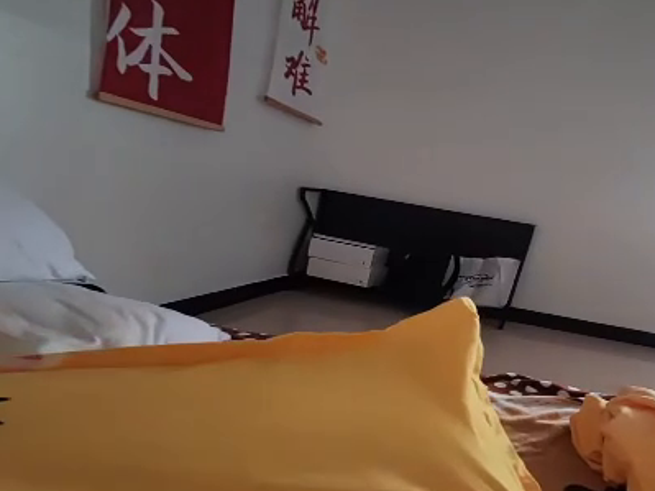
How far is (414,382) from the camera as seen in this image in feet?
1.31

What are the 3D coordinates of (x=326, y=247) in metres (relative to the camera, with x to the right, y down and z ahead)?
(0.013, 0.022, 2.779)

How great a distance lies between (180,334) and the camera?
3.264 feet

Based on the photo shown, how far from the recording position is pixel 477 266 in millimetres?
2460

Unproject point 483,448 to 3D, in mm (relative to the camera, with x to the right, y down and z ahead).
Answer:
(113, 203, 347)

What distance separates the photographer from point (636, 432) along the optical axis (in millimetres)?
540

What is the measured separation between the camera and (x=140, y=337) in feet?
2.94

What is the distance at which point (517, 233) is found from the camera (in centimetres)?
241.2

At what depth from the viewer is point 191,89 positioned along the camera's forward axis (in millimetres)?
1921

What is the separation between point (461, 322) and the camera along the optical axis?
48.6 centimetres

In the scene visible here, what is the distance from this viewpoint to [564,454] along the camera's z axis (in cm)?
62.9
